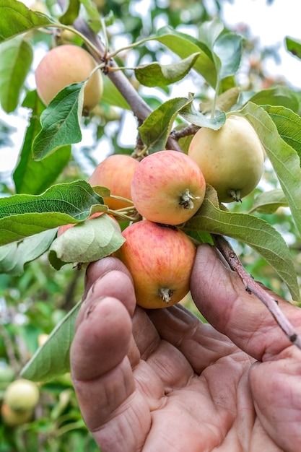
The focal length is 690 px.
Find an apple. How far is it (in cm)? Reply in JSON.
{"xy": [157, 262], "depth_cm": 30.5}
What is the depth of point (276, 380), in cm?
28.9
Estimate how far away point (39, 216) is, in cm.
29.9
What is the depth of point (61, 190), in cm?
31.3
